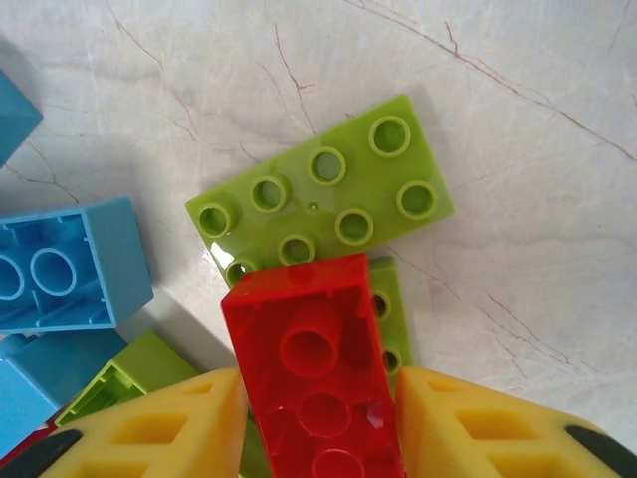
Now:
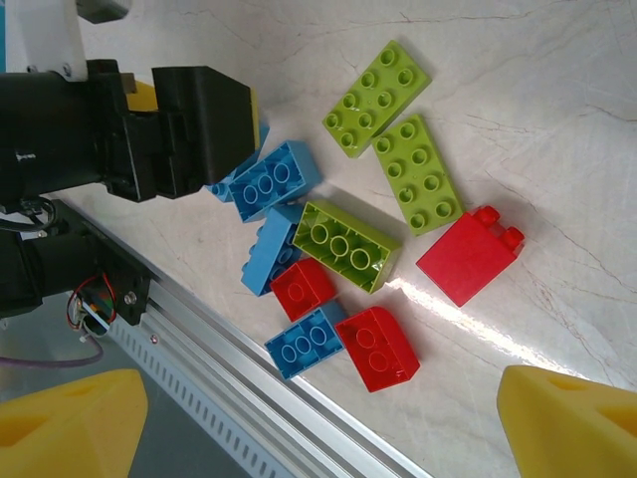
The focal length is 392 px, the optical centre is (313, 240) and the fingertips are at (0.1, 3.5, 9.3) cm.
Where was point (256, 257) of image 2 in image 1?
out of view
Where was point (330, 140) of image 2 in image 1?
[196, 240]
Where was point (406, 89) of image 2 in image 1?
[413, 225]
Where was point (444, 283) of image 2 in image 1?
out of view
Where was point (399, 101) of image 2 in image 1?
[388, 240]
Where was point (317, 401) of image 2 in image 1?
out of view
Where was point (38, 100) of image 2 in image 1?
out of view
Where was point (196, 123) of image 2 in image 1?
out of view
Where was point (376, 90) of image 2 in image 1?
[342, 198]
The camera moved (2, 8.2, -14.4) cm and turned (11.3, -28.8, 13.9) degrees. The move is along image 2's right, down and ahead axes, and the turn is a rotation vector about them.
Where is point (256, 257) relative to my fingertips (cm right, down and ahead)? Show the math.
Match in image 1: out of view, so can't triangulate
Depth ≈ 27.0 cm
Right of the camera = (x - centre x) · depth / focal length = (256 - 313) · 27.0 / 392 = -3.9 cm
Down from the camera = (y - centre y) · depth / focal length = (257 - 240) · 27.0 / 392 = 1.2 cm
Offset = (right, down, depth) - fingertips = (-3.9, 1.2, 27.0) - (0.1, 3.5, 9.3) = (-4.0, -2.3, 17.7) cm
Between the fingers? no
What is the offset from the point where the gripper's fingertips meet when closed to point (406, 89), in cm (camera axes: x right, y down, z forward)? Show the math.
Match in image 1: (413, 225)
Lens distortion: small
Without the rotation = (413, 225) rotated by (-11.3, 28.8, -13.9) degrees = (681, 250)
Shift in x = 681 - 406 = 275 px
Pixels from centre = 681 - 313 = 368 px
Depth = (focal length · move right - pixels from centre · move ahead) / shift = (392 · 2 - 368 · (-14.4)) / 275 = (784 - (-5299.2)) / 275 = 6083.2 / 275 = 22.1 cm
Right of the camera = (x - centre x) · depth / focal length = (406 - 313) · 22.1 / 392 = 5.2 cm
Down from the camera = (y - centre y) · depth / focal length = (89 - 240) · 22.1 / 392 = -8.5 cm
Offset = (right, down, depth) - fingertips = (5.2, -8.5, 22.1) - (0.1, 3.5, 9.3) = (5.1, -12.0, 12.8) cm
Between the fingers? no
